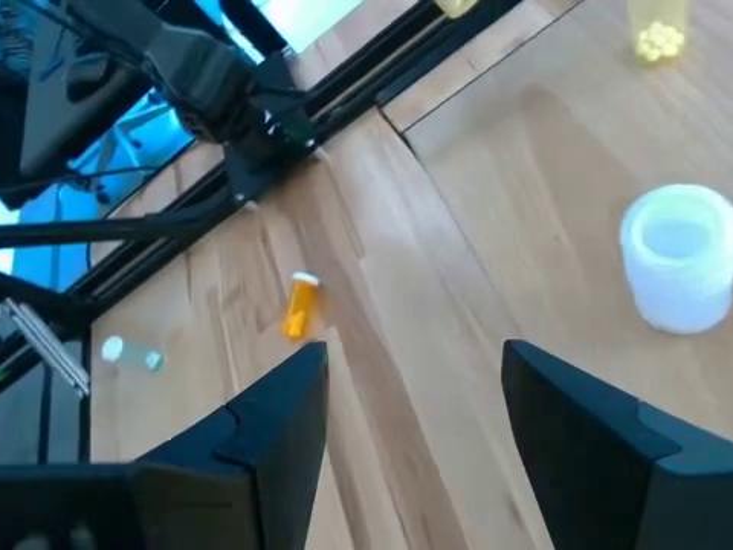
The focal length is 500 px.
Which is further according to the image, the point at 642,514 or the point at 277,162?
the point at 277,162

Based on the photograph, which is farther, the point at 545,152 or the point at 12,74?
the point at 12,74

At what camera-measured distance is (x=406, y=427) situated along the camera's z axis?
0.39m

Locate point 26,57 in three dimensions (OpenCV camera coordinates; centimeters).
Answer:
(-139.0, -89.0, 203.3)

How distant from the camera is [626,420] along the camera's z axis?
68 mm

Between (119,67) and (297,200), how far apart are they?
0.49 meters

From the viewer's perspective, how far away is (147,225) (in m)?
0.60

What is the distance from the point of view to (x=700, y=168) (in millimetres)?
209

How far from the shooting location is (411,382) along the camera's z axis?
1.331 ft

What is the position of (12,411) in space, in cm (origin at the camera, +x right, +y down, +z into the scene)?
(-160.1, 61.9, 224.9)

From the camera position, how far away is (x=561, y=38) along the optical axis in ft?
0.90

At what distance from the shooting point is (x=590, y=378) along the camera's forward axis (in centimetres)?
8.3

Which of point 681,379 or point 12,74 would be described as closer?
point 681,379

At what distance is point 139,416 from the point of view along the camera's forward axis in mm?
565

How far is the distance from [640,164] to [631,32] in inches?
3.18

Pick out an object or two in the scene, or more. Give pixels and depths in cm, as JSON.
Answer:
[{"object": "white bottle", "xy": [680, 255], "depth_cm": 14.9}]

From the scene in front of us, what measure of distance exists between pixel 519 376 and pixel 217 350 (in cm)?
48.8

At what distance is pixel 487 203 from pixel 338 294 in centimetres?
24.8
